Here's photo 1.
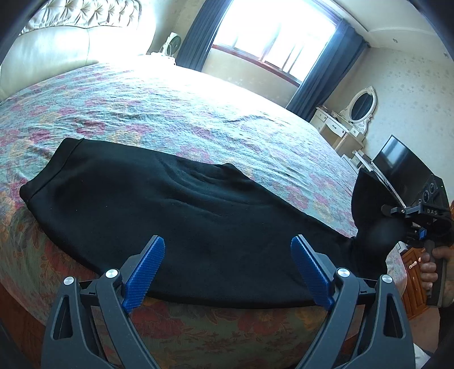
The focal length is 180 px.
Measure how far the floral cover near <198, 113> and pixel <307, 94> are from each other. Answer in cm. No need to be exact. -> approx. 299 cm
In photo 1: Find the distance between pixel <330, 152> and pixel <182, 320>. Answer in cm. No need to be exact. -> approx. 123 cm
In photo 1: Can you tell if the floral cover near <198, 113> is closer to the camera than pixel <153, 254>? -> no
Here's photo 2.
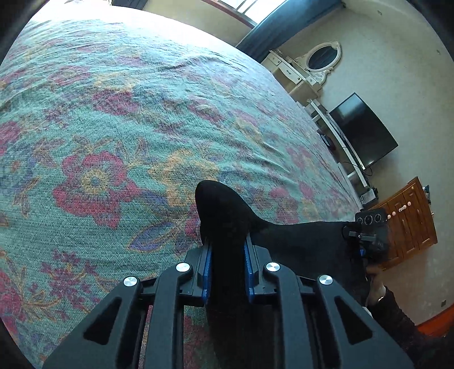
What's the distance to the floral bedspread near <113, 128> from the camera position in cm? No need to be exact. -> approx. 15 cm
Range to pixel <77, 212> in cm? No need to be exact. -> approx. 9 cm
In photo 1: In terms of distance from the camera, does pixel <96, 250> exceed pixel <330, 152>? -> no
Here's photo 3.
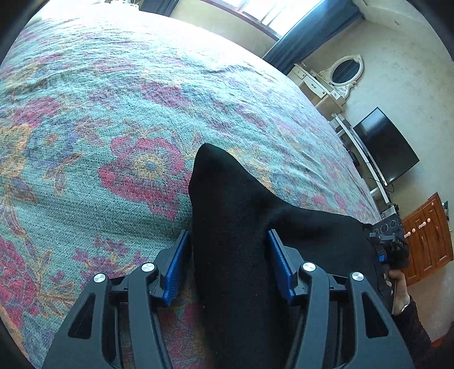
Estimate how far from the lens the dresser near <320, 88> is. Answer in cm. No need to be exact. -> approx. 183 cm
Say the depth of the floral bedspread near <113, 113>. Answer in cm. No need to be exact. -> approx. 13 cm
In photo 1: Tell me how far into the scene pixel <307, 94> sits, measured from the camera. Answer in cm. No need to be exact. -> approx. 261 cm
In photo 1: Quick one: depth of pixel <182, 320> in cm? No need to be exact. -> approx. 14 cm
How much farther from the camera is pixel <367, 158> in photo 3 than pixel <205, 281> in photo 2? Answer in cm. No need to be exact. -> 135 cm
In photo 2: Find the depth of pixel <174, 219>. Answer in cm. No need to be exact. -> approx. 14 cm
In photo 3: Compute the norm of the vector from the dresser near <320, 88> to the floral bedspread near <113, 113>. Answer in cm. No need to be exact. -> approx. 256 cm
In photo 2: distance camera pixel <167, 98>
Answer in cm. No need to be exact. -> approx. 22 cm
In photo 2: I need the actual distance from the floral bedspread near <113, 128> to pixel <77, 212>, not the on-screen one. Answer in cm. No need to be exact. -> approx. 10 cm
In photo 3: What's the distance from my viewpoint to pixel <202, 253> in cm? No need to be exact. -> approx. 10 cm
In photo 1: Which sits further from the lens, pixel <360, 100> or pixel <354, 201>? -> pixel <360, 100>
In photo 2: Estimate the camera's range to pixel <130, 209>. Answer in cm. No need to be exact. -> approx. 12 cm
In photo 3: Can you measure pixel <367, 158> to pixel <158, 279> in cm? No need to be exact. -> approx. 210 cm
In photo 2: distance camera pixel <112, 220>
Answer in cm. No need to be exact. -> approx. 11 cm
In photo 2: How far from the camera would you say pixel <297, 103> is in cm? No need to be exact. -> approx. 187 cm
